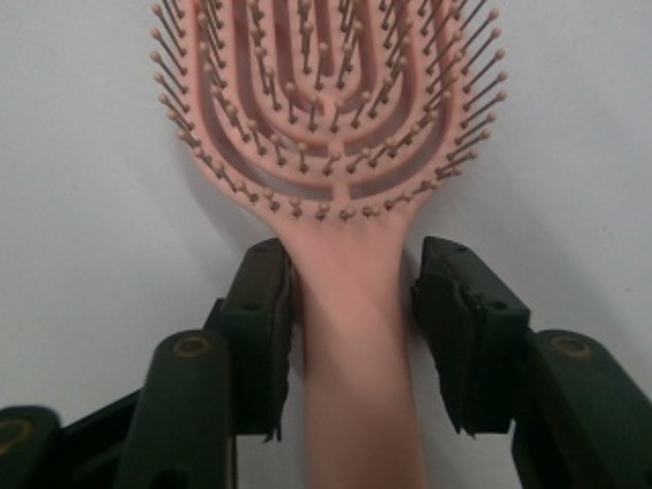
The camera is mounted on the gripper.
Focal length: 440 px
(1) Give the depth of the pink hairbrush near (337, 131) relative to the camera.
Solution: approx. 84 mm
(2) Give the depth of the spot at (492, 337) relative to the camera.
Solution: approx. 68 mm
(3) Give the depth of the spot at (243, 422) relative to the camera.
Solution: approx. 69 mm
(4) Give the depth of the spot at (465, 406) relative to the camera.
Solution: approx. 72 mm
